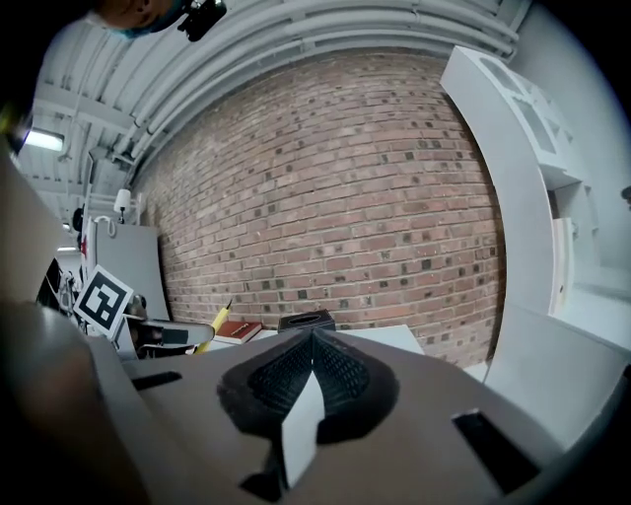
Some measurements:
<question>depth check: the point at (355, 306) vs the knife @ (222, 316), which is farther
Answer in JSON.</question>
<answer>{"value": "point at (355, 306)"}</answer>
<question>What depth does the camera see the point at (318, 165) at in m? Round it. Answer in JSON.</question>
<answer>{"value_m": 0.60}</answer>
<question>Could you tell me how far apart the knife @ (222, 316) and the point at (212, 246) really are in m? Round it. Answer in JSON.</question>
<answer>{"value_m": 0.70}</answer>
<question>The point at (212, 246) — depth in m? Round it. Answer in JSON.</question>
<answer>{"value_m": 0.74}</answer>
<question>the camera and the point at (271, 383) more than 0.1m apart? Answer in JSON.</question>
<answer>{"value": false}</answer>
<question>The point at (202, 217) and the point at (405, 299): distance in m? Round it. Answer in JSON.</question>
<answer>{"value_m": 1.14}</answer>
